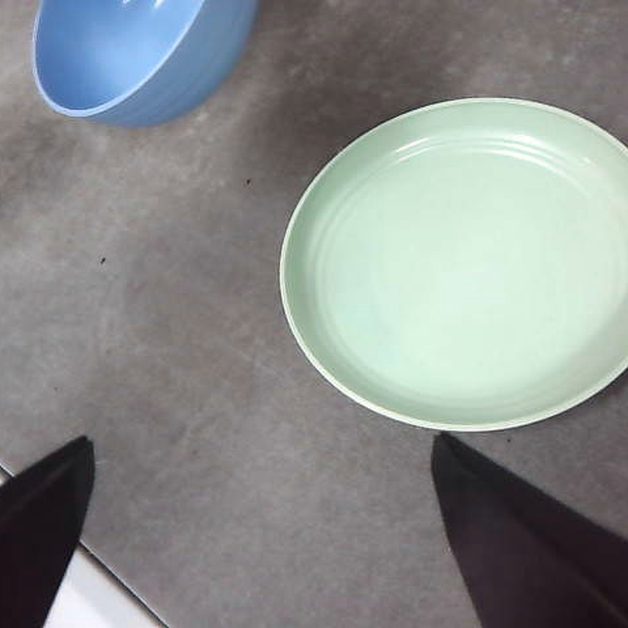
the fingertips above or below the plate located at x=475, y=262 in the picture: below
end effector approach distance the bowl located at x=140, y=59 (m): 0.356
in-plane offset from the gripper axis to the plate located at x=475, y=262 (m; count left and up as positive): (-0.121, -0.023)
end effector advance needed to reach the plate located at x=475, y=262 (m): 0.220
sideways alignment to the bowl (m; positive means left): 0.087
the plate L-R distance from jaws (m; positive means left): -0.121
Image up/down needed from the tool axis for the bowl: up
